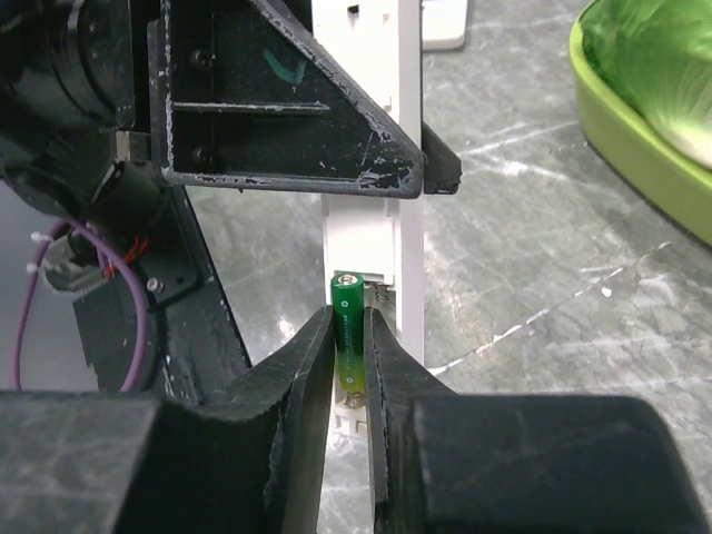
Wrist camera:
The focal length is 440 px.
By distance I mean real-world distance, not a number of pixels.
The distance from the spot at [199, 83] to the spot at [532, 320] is 26.3 cm.
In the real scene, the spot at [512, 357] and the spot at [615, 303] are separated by 8.3 cm, point to point.
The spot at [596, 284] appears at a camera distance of 31.3 cm.
